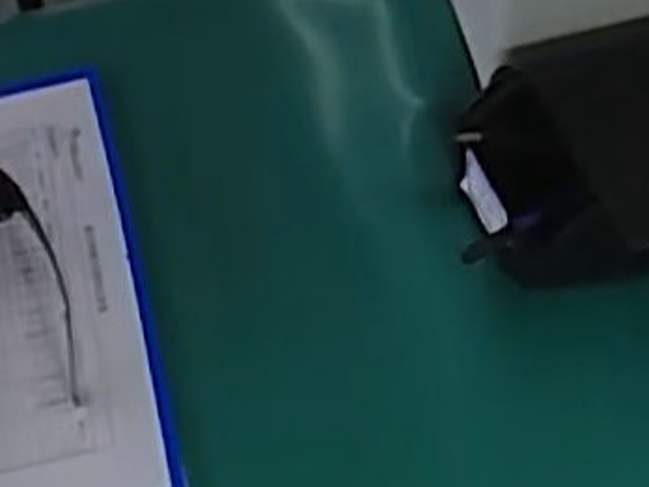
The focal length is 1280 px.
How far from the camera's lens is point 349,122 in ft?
2.498

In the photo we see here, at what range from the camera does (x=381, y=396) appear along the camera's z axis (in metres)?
0.660

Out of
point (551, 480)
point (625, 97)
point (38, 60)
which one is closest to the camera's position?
point (551, 480)

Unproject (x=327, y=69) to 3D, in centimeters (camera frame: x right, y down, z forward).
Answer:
(0.2, -10.5, 78.0)

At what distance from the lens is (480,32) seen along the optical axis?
0.766m

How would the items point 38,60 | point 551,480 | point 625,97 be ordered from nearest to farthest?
point 551,480, point 625,97, point 38,60

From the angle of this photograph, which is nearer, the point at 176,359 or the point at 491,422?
the point at 491,422

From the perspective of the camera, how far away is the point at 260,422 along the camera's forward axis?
2.187 feet

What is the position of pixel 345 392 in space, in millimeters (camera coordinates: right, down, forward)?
(11, 78, 666)

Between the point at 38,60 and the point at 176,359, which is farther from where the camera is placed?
the point at 38,60

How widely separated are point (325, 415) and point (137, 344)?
106mm

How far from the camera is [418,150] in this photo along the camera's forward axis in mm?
731

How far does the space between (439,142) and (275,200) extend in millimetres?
105

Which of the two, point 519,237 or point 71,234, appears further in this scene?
point 71,234

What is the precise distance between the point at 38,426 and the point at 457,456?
214 millimetres

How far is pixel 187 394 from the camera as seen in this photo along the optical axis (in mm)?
691

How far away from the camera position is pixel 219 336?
70.9cm

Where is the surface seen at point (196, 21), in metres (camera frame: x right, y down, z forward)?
(-0.083, -0.145, 0.840)

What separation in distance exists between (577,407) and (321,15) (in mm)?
316

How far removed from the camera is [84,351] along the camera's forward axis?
0.672m

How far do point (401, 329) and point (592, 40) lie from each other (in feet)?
0.618

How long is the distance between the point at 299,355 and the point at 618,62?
23.0 cm

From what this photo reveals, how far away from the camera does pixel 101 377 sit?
0.661 meters
